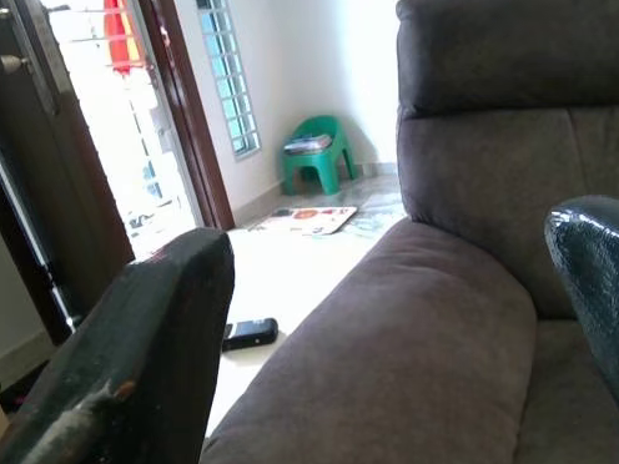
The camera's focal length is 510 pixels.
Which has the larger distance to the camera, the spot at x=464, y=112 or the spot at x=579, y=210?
The spot at x=464, y=112
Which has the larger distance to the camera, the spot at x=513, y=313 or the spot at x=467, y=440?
The spot at x=513, y=313
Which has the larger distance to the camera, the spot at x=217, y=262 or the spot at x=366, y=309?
The spot at x=366, y=309
